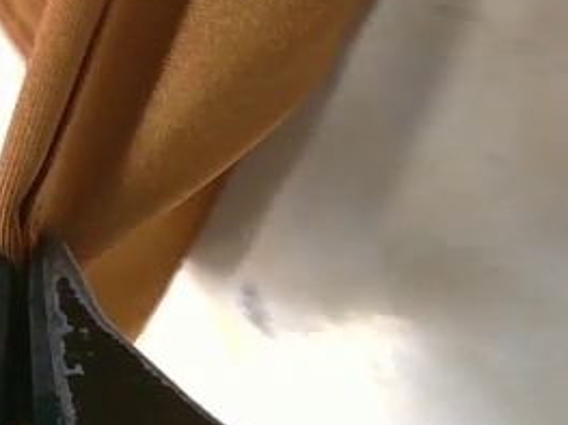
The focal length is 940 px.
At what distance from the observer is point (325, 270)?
0.172 meters

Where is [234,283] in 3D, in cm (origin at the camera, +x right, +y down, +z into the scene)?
(-1.1, 1.4, 19.4)

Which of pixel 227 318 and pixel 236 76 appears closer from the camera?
pixel 236 76

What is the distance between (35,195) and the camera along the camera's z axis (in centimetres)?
14.2

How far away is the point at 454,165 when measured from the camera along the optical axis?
14.6cm

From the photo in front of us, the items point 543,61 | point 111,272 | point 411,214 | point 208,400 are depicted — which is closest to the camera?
point 543,61

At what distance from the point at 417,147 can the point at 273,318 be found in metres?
0.050

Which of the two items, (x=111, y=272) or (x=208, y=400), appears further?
(x=208, y=400)

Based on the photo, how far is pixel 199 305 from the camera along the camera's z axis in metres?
0.204

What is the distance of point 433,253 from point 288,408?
0.050m

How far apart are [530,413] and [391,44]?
0.057m

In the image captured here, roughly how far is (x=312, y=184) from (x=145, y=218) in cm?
3.0

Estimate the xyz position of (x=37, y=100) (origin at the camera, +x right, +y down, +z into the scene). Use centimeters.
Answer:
(-3.8, -1.7, 14.0)

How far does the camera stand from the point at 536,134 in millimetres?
135

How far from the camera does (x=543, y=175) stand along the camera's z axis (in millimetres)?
135

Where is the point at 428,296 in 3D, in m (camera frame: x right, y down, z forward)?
(0.021, 0.013, 0.154)

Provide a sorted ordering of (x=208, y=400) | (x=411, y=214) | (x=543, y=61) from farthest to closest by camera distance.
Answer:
(x=208, y=400) → (x=411, y=214) → (x=543, y=61)

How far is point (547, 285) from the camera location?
137mm

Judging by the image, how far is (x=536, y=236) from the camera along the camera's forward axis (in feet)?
0.452

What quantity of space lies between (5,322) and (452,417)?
7.5 centimetres

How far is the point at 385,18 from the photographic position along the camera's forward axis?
0.500ft

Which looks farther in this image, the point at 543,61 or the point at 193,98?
the point at 193,98
